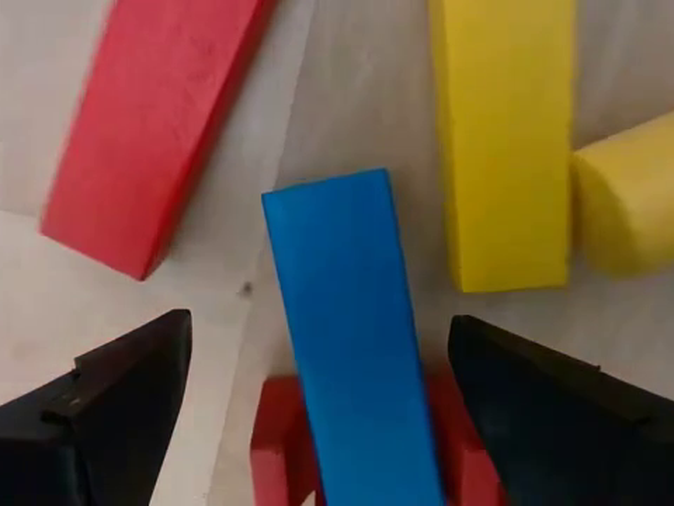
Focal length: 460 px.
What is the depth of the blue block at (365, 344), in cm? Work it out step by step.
Actual span ~ 2.9 cm
Edge pixels: (294, 358), (416, 335)
Span in the image = sqrt((416 - 294)**2 + (358 - 335)**2) = 124 px
Distance from the camera = focal length * actual span / span in the image = 460 * 2.9 / 124 = 10.8 cm
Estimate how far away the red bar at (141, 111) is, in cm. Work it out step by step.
Actual span ~ 3.0 cm
Edge pixels: (84, 87), (213, 142)
Span in the image = sqrt((213 - 84)**2 + (142 - 87)**2) = 140 px
Distance from the camera = focal length * actual span / span in the image = 460 * 3.0 / 140 = 9.9 cm
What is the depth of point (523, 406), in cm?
8.1
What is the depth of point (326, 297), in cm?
10.4
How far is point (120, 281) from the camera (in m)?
0.131
